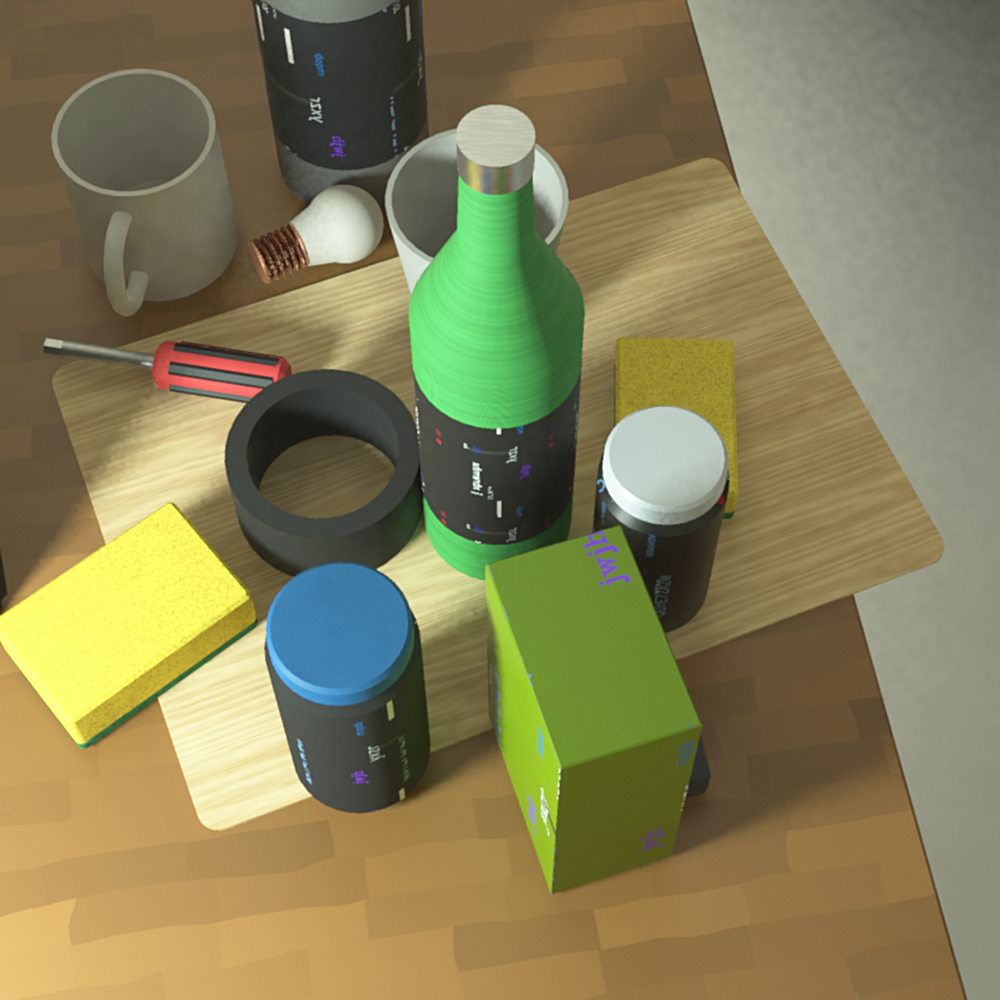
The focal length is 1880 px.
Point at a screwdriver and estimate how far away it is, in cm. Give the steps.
Position in the image: (188, 366)
Edge pixels: (43, 345), (274, 381)
Apparent size = sqrt((274 - 43)^2 + (381 - 345)^2) = 234 px
True size ≈ 12.9 cm
Depth = focal length * true size / apparent size = 1880 * 12.9 / 234 = 103.6 cm
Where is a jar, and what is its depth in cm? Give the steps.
Position in the image: (349, 685)
Edge pixels: (275, 695), (424, 679)
Apparent size = sqrt((424 - 275)^2 + (695 - 679)^2) = 150 px
True size ≈ 6.5 cm
Depth = focal length * true size / apparent size = 1880 * 6.5 / 150 = 81.5 cm
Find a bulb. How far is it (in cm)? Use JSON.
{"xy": [321, 234], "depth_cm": 102.0}
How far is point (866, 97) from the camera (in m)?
1.958
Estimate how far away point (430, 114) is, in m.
1.108
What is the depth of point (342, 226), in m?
1.018
